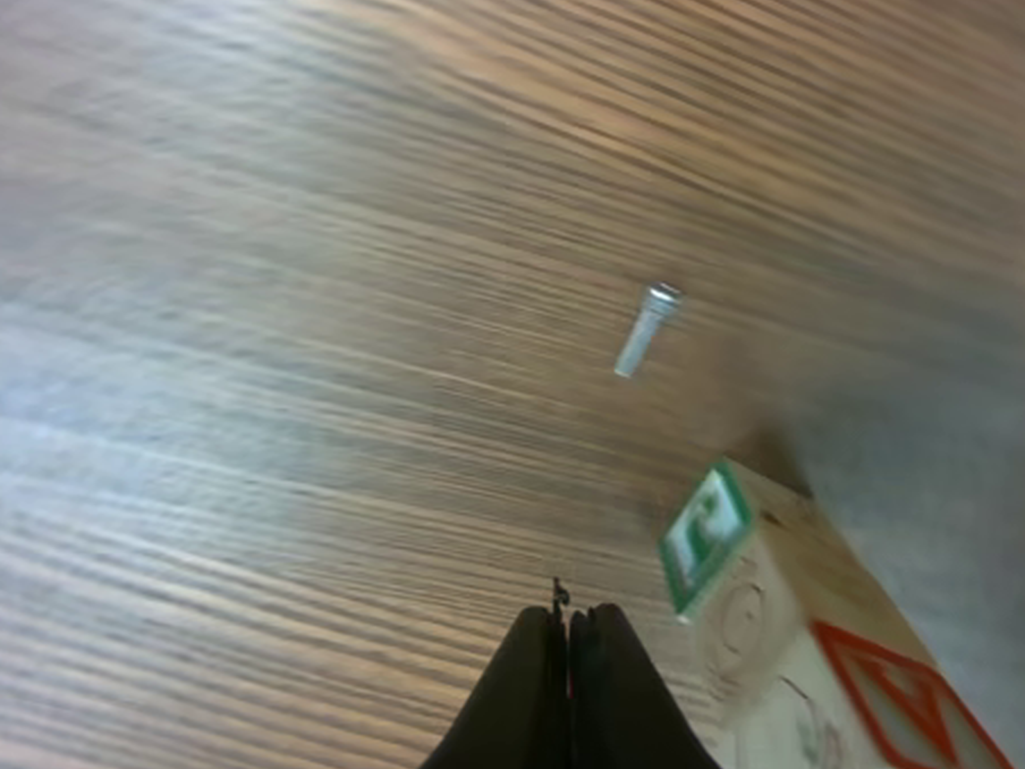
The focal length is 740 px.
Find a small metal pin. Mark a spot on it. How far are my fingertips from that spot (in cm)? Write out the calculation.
Where the fingertips would meet: pixel (571, 644), depth ≈ 9.5 cm
Small metal pin: pixel (661, 293), depth ≈ 16.2 cm
Forward = object depth - fingertip depth = 16.2 - 9.5 = 6.7 cm
Right of the fingertips ≈ 1.9 cm
Down from the fingertips ≈ -5.3 cm
Total distance = √(forward² + right² + down²) = √(6.7² + 1.9² + (-5.3)²) = 8.8 cm
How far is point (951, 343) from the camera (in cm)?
17.2
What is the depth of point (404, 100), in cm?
14.7
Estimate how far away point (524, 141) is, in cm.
15.1
